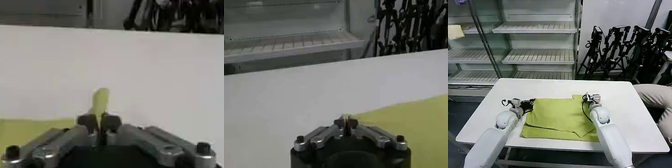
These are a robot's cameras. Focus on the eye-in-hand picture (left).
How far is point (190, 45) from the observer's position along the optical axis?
34.4 centimetres

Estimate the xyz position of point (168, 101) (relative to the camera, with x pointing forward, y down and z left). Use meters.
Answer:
(0.253, 0.014, -0.048)

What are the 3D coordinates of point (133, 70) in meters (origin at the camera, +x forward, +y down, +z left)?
(0.291, -0.014, -0.021)

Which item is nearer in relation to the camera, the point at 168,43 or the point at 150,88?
the point at 150,88

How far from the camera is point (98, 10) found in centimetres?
122.1

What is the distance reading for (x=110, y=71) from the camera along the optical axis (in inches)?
11.32

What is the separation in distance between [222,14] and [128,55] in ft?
2.443

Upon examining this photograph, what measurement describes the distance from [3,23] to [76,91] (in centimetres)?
106.2

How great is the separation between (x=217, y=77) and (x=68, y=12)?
3.197ft

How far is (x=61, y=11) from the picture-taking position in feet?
3.859

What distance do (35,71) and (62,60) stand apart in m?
0.033

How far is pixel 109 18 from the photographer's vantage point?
1.319 metres

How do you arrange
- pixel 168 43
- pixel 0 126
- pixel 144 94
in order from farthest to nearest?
pixel 168 43
pixel 144 94
pixel 0 126

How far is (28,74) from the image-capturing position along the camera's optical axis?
0.277 metres

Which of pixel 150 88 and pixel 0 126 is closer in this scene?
pixel 0 126

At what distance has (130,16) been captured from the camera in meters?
1.185

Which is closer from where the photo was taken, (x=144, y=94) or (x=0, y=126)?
(x=0, y=126)

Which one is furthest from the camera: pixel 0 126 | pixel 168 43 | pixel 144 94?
pixel 168 43

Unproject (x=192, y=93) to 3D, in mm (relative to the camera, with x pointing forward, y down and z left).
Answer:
(265, 8, -71)

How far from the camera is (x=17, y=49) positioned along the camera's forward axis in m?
0.319

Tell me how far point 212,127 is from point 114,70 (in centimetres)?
10.5

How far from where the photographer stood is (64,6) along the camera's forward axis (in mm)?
1164

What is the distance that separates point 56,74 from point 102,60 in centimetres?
5.3
